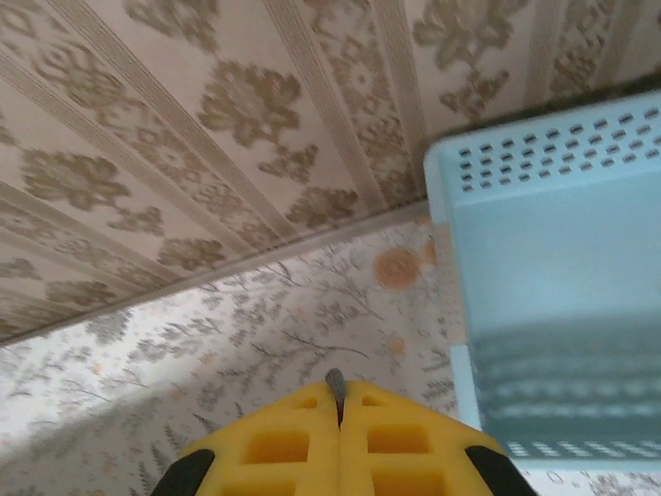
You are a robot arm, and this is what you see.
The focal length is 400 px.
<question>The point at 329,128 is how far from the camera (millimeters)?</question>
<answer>Roughly 286 millimeters.</answer>
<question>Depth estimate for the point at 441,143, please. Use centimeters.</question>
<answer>Roughly 29 centimeters.</answer>
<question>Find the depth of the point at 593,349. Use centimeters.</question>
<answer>Roughly 28 centimeters.</answer>
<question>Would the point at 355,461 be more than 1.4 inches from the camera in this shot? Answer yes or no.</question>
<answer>Yes.</answer>
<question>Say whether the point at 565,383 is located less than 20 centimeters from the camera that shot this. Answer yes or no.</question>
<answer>No.</answer>
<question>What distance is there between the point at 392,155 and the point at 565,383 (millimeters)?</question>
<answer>Roughly 209 millimeters.</answer>
